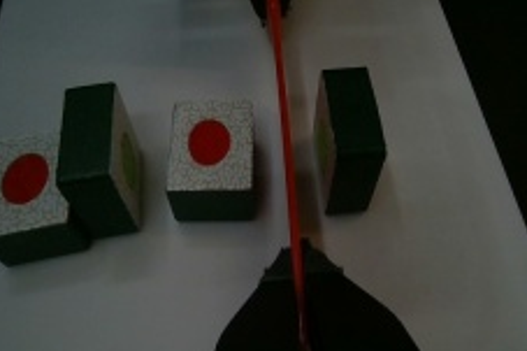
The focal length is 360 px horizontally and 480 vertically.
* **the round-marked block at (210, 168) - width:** 3.3 cm
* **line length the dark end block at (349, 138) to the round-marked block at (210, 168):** 5.7 cm
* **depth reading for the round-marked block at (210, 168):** 14.7 cm
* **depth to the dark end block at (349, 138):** 13.8 cm
